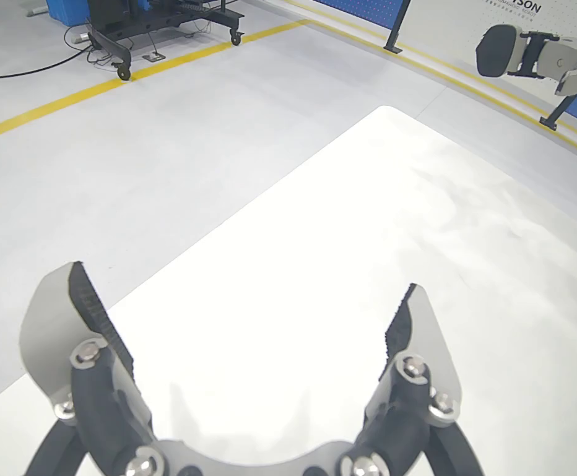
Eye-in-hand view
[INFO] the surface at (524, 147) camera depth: 7.2 feet.
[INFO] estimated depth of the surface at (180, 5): 6.9 feet.
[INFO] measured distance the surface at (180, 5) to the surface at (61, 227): 6.2 feet.
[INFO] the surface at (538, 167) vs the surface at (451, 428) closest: The surface at (451, 428).
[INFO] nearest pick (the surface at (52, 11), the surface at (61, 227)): The surface at (61, 227).
